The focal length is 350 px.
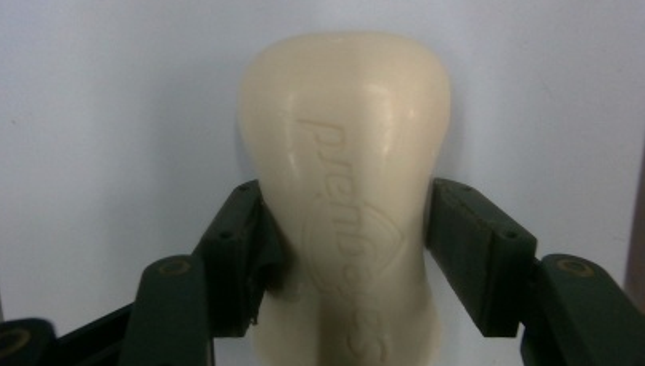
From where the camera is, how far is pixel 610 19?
0.351 feet

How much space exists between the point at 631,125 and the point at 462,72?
0.059 metres

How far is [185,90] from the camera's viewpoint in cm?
11.5

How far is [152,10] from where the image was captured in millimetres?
108

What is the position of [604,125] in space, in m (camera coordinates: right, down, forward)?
(0.094, -0.019, 0.116)

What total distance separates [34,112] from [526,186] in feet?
0.564

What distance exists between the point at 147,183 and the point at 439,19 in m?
0.113

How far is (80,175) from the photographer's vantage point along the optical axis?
121mm

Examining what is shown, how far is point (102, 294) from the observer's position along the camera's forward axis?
0.440 feet

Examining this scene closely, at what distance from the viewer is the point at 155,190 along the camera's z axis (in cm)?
12.3

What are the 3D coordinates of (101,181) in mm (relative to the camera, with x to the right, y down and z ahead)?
(-79, -1, 122)

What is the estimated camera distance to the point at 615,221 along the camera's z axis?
0.125 meters

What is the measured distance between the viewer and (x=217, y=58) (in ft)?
0.371

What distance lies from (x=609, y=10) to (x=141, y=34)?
0.146 meters

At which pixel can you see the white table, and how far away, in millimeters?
(101, 109), 116 millimeters
